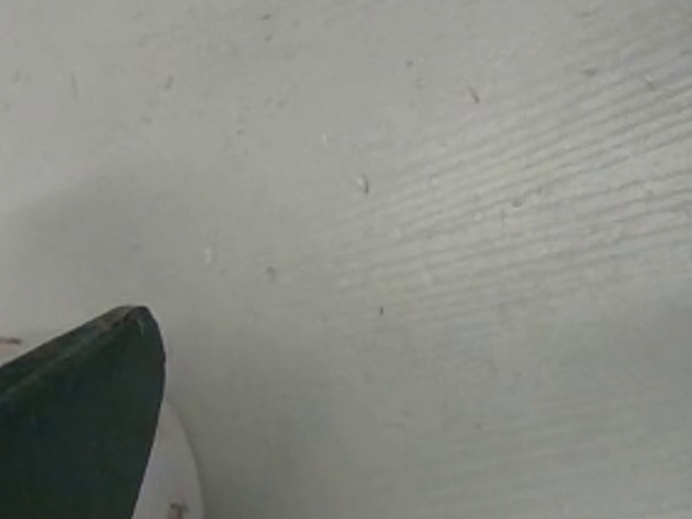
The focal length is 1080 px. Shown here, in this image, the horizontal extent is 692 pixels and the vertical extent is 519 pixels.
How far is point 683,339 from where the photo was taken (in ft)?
0.803

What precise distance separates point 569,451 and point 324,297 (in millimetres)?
78

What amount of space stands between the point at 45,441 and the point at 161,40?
22.0cm

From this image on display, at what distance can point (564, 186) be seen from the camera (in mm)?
259

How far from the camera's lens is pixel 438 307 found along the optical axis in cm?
27.7

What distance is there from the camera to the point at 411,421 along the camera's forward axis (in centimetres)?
28.3

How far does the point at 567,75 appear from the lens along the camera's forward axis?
25.7 centimetres

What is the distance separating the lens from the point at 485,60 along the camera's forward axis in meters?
0.268

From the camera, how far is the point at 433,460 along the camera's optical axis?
28.0cm

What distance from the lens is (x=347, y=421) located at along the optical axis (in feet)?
0.960

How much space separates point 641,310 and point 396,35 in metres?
0.096

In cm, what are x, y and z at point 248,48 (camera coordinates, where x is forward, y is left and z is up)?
(30.4, 2.6, 5.9)

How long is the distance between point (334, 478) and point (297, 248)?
0.063 meters

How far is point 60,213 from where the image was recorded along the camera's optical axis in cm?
34.2

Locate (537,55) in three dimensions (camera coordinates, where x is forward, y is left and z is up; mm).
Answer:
(261, -48, 51)

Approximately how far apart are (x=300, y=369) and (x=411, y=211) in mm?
55

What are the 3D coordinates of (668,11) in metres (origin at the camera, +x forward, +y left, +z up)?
(0.243, -0.076, 0.059)
